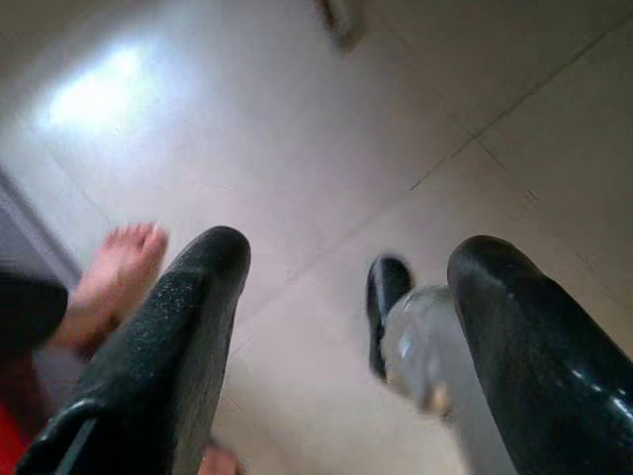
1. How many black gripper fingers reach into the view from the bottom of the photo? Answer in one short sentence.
There are two black gripper fingers.
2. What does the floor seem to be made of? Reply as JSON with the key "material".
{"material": "tile"}
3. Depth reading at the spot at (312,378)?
25.1 inches
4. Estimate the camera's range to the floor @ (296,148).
25.5 inches
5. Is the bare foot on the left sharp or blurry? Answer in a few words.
Blurry, not sharp.
